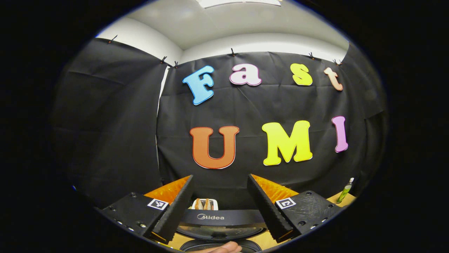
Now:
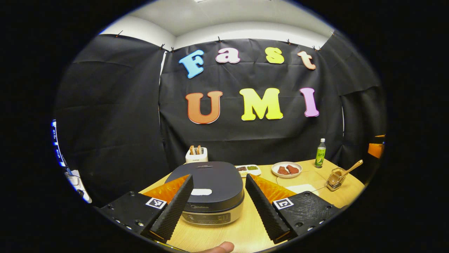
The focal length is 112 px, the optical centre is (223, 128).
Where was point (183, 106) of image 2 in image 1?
[187, 144]
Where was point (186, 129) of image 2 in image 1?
[191, 173]
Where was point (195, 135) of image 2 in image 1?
[202, 181]
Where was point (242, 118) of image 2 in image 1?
[265, 162]
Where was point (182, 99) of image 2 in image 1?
[185, 133]
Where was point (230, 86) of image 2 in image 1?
[250, 118]
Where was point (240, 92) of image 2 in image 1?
[263, 128]
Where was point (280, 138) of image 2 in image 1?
[306, 182]
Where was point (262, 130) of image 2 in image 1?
[287, 174]
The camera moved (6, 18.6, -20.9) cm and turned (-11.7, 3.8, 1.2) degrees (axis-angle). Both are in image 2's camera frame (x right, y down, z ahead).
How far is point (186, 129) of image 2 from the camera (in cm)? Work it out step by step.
Match in image 1: (191, 173)
Lens distortion: too large to triangulate
Depth by eye: about 88.0 cm
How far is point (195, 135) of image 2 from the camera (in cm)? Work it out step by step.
Match in image 1: (202, 181)
Lens distortion: too large to triangulate
Depth by eye: about 87.6 cm
